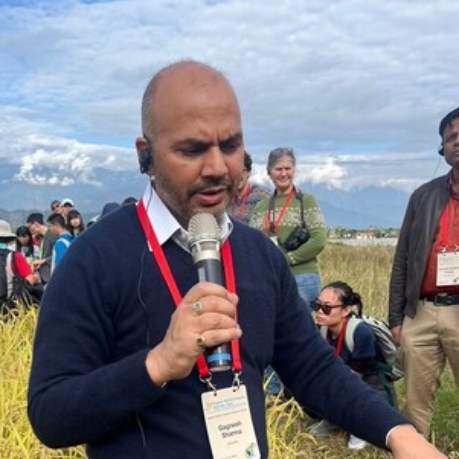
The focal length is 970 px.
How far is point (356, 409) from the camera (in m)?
1.822
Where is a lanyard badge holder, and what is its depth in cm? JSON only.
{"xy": [217, 401], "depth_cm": 169.1}
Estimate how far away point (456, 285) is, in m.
3.212
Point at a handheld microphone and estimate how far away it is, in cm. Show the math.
Position in the image: (209, 272)
Edge pixels: (202, 214), (221, 371)
Apparent span = sqrt((221 - 202)^2 + (371 - 214)^2) = 158 px
Real span ≈ 26.0 cm
Depth = focal length * real span / apparent span = 970 * 26.0 / 158 = 159.6 cm
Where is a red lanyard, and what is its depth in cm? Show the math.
Position in the image: (176, 287)
Edge pixels: (141, 200), (240, 372)
Apparent span = sqrt((240 - 141)^2 + (372 - 200)^2) = 198 px
Real span ≈ 35.8 cm
Depth = focal length * real span / apparent span = 970 * 35.8 / 198 = 175.4 cm
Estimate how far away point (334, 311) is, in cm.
382.3
